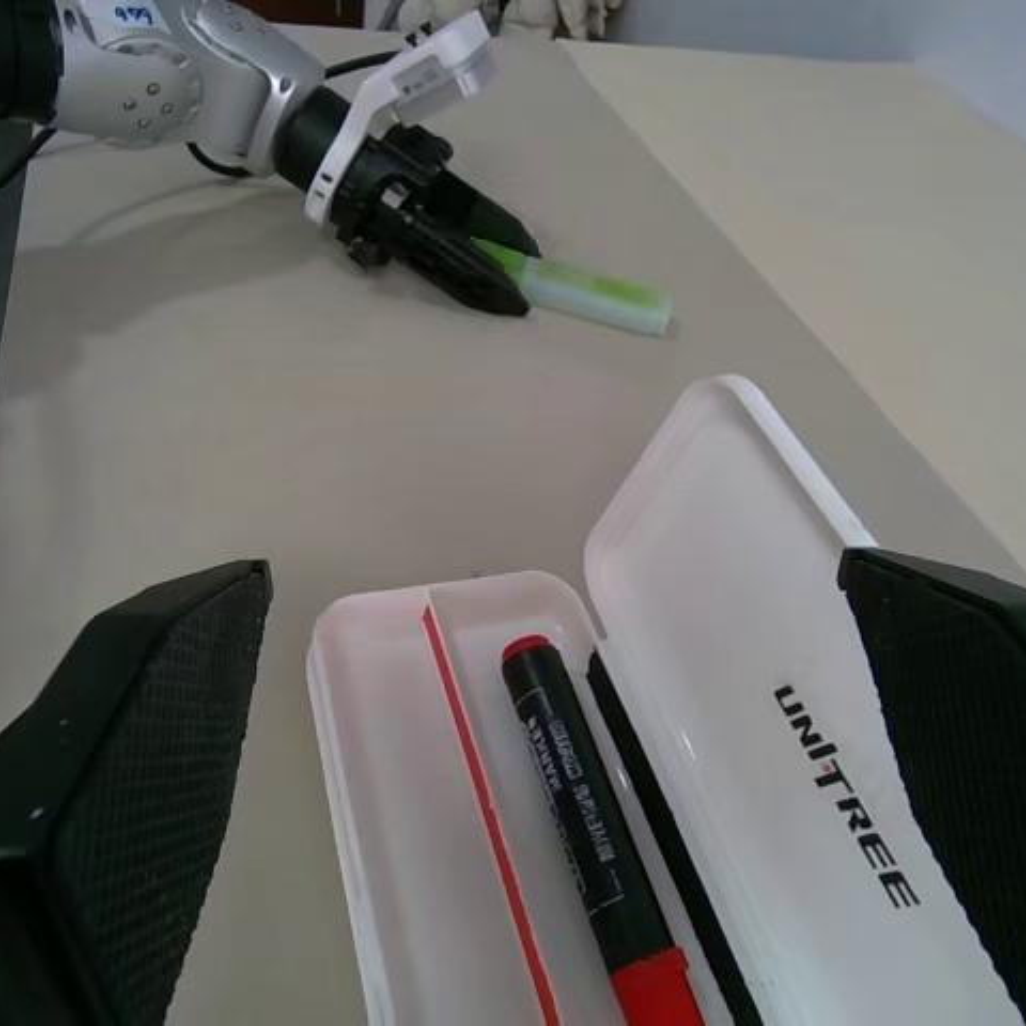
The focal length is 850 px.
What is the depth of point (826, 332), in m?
0.48
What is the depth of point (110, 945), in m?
0.06
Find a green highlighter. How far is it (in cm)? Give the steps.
Pixel: (554, 287)
Edge pixels: (506, 272), (669, 317)
Size in the image = sqrt((669 - 506)**2 + (317 - 272)**2) = 169 px
Real size ~ 8.8 cm
Distance from the camera = focal length * real size / size in the image = 850 * 8.8 / 169 = 44.3 cm
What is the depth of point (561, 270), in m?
0.44
